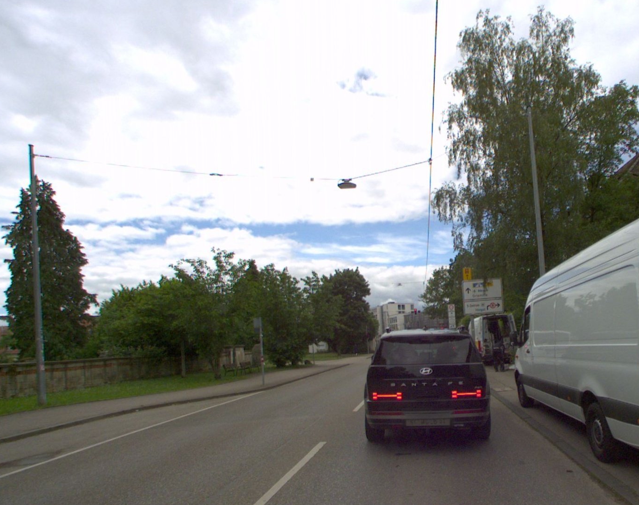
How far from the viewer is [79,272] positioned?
5200 centimetres

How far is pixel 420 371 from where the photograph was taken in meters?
5.70

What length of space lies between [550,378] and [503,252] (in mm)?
14473

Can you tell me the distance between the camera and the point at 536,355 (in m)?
7.10

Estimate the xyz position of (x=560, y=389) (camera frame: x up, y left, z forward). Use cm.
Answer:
(-190, -348, 579)

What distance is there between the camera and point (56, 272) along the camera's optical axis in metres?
51.7

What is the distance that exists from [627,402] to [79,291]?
5766cm

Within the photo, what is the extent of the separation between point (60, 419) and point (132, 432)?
3722 mm

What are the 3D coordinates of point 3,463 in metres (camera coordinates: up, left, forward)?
(-3.48, 5.05, 8.24)

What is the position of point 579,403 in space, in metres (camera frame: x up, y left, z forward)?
(-1.84, -3.30, 5.01)

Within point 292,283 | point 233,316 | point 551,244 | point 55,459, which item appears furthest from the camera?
point 292,283

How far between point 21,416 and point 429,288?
5262 cm

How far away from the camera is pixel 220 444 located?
736cm

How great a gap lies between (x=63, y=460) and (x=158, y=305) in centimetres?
1946

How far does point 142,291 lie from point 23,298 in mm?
23611

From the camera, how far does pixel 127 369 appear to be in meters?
26.5

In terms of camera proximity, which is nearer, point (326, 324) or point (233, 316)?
point (233, 316)

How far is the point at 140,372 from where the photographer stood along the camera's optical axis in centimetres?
2774

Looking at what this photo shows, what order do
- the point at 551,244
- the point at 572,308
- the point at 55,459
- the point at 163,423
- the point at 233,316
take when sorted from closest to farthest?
the point at 572,308
the point at 55,459
the point at 163,423
the point at 551,244
the point at 233,316

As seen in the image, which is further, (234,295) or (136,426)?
(234,295)

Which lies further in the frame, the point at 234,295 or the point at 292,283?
the point at 292,283

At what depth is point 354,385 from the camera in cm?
1605

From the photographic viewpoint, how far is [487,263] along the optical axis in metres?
21.4
